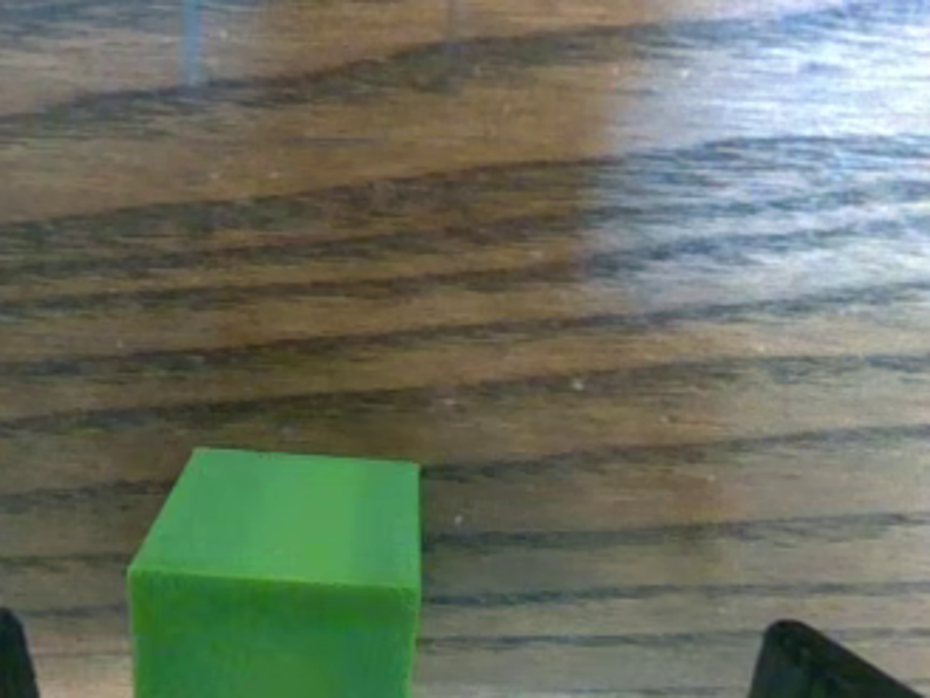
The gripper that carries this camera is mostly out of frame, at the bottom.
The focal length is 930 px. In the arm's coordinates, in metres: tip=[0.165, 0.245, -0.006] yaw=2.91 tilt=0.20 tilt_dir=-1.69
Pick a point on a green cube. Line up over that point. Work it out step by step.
Green cube: pixel (272, 665)
Spot straight below the gripper: (388, 667)
Gap right in the image ≈ -0.010 m
Gap up in the image ≈ 0.009 m
Image right, in the arm's axes = (cos(yaw), sin(yaw)) = (cos(2.91), sin(2.91)) = (-0.973, 0.230)
Image up, in the arm's axes = (-sin(yaw), cos(yaw)) = (-0.230, -0.973)
Move = gap right · image right + gap up · image up = -0.010 · (-0.973, 0.230) + 0.009 · (-0.230, -0.973) = (0.008, -0.011) m
Target = tip + move = (0.165, 0.245) + (0.008, -0.011) = (0.173, 0.234) m
Distance to move = √(0.008² + (-0.011)²) = 0.014 m
Lined up to begin with (within 0.02 m)? 0.014 < 0.02, so yes
